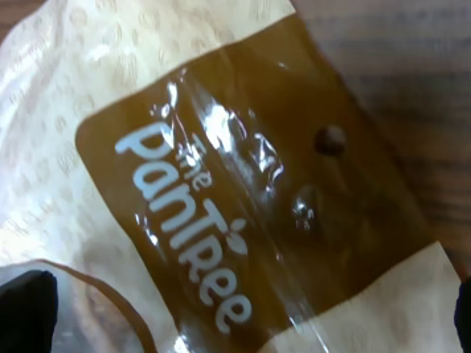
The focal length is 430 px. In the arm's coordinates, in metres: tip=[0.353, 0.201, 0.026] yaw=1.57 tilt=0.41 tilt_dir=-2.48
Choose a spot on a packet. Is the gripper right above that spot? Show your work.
Packet: at (188, 175)
Where the gripper would land: (274, 269)
Offset right in the image ≈ -0.022 m
Offset up in the image ≈ 0.023 m
Image right, in the arm's axes = (cos(yaw), sin(yaw)) = (cos(1.57), sin(1.57)) = (0.001, 1.000)
Image up, in the arm's axes = (-sin(yaw), cos(yaw)) = (-1.000, 0.001)
Move = offset right × image right + offset up × image up = -0.022 × (0.001, 1.000) + 0.023 × (-1.000, 0.001) = (-0.023, -0.022) m
Goal = tip + move = (0.353, 0.201) + (-0.023, -0.022) = (0.330, 0.179) m
Length of the move = √((-0.023)² + (-0.022)²) = 0.032 m
Lined up (within 0.02 m)? 0.032 ≥ 0.02, so no
